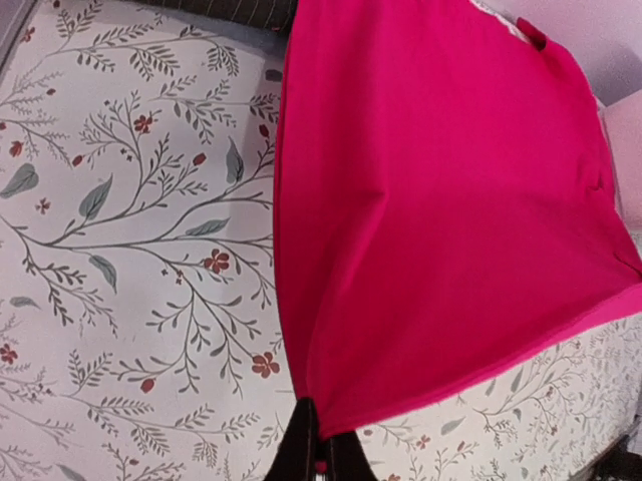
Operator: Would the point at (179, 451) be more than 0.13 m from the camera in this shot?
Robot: Yes.
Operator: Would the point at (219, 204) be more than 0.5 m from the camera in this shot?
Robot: No.
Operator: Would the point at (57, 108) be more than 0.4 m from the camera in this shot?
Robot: No.
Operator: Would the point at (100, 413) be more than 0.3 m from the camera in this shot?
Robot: No.
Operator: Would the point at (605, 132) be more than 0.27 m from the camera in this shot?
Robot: Yes.
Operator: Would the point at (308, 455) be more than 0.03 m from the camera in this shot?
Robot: Yes.
